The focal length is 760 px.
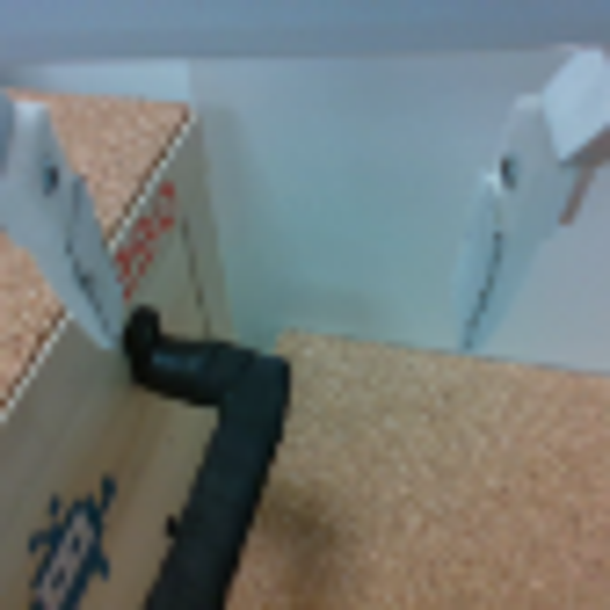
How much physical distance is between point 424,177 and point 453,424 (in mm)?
168

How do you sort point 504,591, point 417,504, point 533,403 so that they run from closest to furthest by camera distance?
1. point 504,591
2. point 417,504
3. point 533,403

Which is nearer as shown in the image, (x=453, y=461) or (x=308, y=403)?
(x=453, y=461)

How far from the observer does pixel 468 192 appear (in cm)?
48.6

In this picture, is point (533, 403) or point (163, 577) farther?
point (533, 403)

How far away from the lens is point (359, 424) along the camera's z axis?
1.717 ft

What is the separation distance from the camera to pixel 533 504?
477 millimetres

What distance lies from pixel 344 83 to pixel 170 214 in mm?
144

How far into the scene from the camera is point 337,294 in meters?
0.56

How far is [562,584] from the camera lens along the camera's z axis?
0.44m

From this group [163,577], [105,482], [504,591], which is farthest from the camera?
[504,591]

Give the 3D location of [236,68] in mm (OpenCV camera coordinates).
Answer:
(-47, -146, 469)

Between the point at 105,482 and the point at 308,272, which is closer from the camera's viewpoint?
the point at 105,482

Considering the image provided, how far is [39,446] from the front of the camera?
30.7 centimetres

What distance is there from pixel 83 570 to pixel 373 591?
0.17m

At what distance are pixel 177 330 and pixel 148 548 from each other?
0.403ft

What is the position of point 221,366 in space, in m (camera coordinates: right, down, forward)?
(-0.043, 0.029, 0.363)

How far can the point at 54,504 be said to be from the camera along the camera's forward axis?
0.32 meters

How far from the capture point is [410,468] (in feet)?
1.63

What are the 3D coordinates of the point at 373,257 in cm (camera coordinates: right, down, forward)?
(4.3, -3.4, 53.3)

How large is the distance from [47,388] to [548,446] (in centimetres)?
33.4

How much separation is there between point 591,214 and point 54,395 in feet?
1.13

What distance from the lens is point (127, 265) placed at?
350mm
